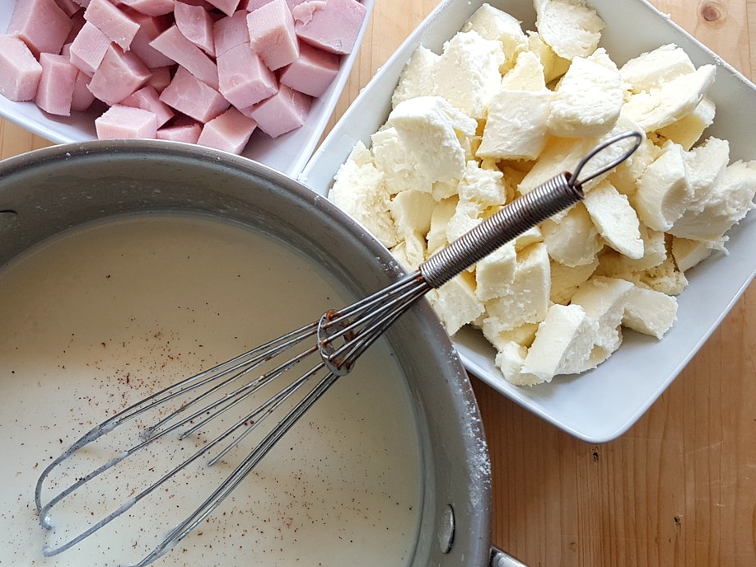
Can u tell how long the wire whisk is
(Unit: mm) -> Probably 287 millimeters.
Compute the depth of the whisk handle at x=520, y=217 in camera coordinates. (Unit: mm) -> 285 millimeters or so.
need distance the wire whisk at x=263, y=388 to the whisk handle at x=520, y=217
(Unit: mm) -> ~182 millimeters
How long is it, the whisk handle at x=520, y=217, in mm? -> 72 millimeters.
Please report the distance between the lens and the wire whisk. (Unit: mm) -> The camera is 441 millimeters from the wire whisk.
